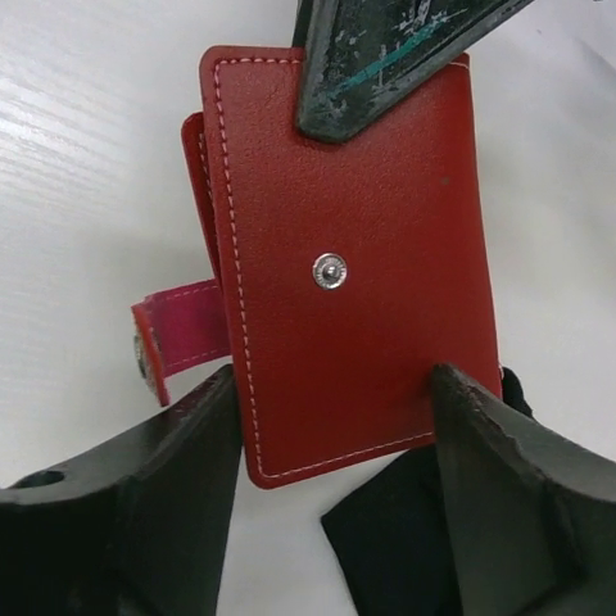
| gripper tip distance to the silver stud at <329, 268> (cm) | 3 |
